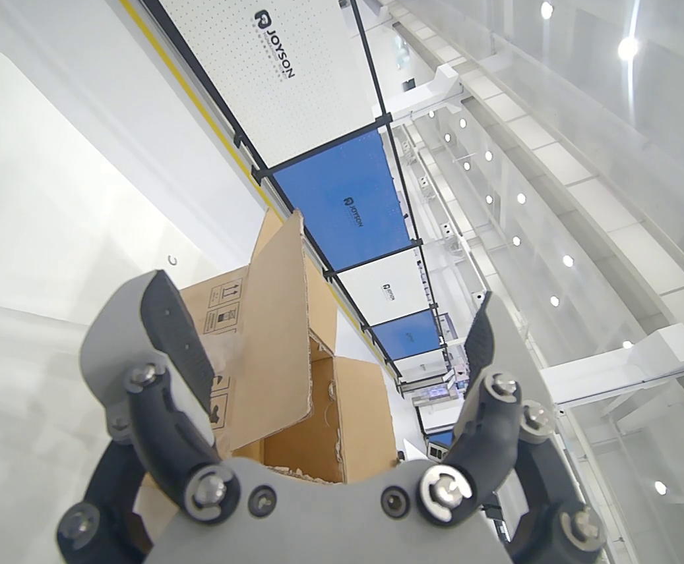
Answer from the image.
Comparing the surface at (x=70, y=151) and the surface at (x=531, y=114), the more distant object is the surface at (x=531, y=114).
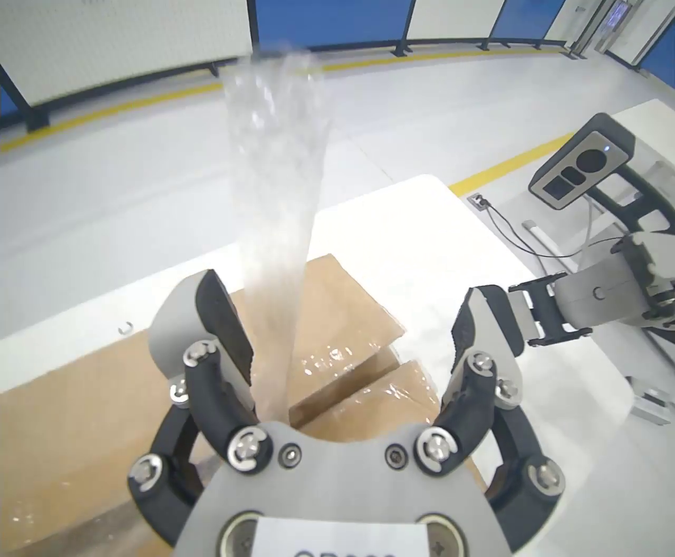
Comparing the surface at (x=513, y=124) and the surface at (x=369, y=222), the more distant object is the surface at (x=513, y=124).
